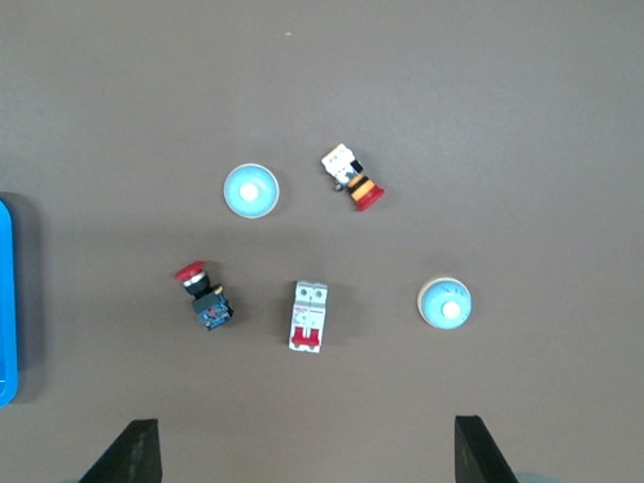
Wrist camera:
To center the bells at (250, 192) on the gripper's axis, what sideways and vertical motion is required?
left 8.5 cm, up 7.1 cm

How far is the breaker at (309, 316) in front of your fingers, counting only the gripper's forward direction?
approximately 39.0 cm

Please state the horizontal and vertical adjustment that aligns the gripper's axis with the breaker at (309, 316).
left 2.0 cm, down 6.6 cm

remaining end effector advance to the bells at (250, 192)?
approximately 40.7 cm

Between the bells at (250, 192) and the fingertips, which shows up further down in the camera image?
the fingertips

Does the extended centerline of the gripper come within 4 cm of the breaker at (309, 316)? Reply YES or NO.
NO

